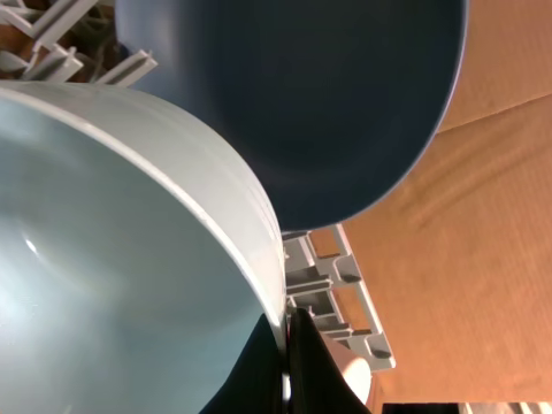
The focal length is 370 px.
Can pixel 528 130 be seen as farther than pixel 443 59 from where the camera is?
Yes

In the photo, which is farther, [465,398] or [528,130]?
[465,398]

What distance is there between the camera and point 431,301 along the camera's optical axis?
51.4 centimetres

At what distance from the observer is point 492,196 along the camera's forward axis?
430 millimetres

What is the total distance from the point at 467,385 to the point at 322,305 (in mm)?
303

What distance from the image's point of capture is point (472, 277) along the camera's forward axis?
0.478 meters

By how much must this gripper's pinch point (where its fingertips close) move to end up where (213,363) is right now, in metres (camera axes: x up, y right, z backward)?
(-0.026, -0.024, -0.049)

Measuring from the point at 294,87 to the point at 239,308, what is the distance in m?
0.149

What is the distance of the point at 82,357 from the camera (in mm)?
146

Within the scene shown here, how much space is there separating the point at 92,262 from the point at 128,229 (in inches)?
1.03

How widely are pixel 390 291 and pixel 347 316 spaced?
13.3cm

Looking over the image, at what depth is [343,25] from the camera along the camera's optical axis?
0.207 meters

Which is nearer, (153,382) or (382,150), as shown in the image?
(153,382)

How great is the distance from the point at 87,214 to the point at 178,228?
36 mm

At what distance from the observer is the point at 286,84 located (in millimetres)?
235

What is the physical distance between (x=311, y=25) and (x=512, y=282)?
41.5 centimetres

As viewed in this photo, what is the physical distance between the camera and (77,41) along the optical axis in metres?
0.260

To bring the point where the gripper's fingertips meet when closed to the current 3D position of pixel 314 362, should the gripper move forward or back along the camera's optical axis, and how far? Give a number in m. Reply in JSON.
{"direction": "back", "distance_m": 0.029}

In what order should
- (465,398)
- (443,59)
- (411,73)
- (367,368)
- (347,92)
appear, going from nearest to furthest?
(443,59) < (411,73) < (347,92) < (367,368) < (465,398)

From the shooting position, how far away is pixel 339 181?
216 millimetres

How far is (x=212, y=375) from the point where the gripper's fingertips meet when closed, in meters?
0.060

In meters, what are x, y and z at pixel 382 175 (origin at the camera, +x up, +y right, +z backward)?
(0.016, 0.054, -0.190)

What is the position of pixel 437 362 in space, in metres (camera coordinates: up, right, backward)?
(-0.231, 0.239, -0.551)

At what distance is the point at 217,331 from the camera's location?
0.481 feet

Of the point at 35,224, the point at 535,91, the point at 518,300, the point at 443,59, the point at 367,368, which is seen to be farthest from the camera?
the point at 518,300

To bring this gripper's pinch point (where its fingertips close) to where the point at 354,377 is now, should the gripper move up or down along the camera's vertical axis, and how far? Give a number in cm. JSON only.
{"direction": "down", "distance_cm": 10.2}

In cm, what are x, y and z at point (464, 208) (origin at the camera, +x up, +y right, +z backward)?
(-0.2, 22.7, -44.8)
